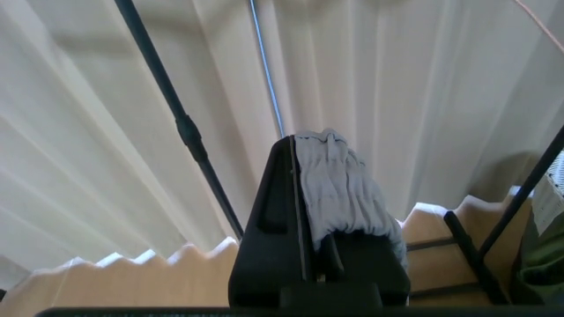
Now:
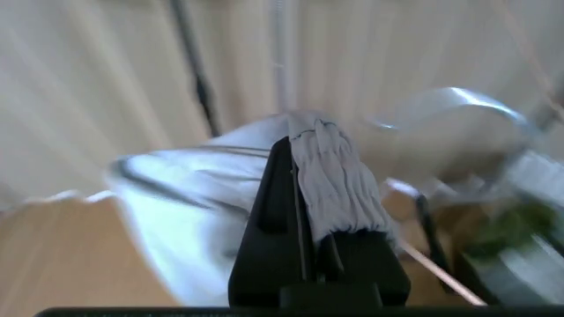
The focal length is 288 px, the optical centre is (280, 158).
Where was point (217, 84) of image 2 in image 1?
[211, 126]
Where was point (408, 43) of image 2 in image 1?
[409, 52]
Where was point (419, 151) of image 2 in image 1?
[440, 164]
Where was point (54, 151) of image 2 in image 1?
[54, 219]
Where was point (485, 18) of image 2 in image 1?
[488, 13]
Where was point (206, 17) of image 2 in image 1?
[189, 57]
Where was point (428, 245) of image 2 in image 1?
[472, 268]
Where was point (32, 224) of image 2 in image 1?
[38, 298]
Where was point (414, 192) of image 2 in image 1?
[442, 209]
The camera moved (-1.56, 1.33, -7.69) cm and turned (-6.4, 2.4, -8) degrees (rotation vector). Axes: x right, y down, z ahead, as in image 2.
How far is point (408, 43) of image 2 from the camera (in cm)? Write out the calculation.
In image 1: (409, 52)
Lens distortion: small
Without the rotation = (409, 52) rotated by (6.4, -2.4, 8) degrees = (416, 35)
Shift in x = 416 - 408 = 8 px, too small to triangulate
Depth by eye: about 74.6 cm
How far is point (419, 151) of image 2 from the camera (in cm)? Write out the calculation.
In image 1: (440, 164)
Lens distortion: small
Without the rotation = (440, 164) rotated by (6.4, -2.4, 8) degrees = (424, 153)
Shift in x = 424 - 419 = 5 px, too small to triangulate
Depth by eye: about 110.1 cm
